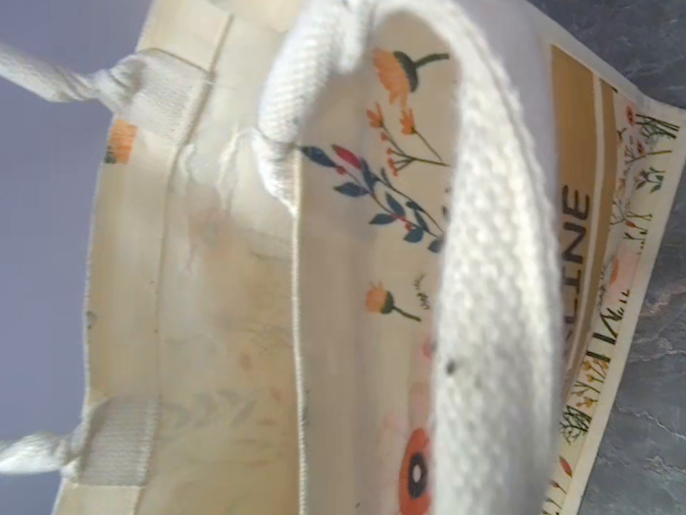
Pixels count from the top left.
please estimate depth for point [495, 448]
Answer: 7.0 centimetres.
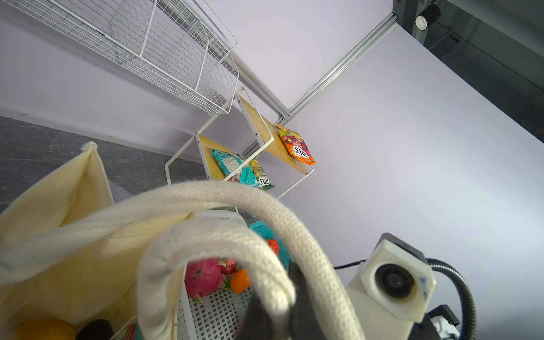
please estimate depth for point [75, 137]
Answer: 46.3 centimetres.
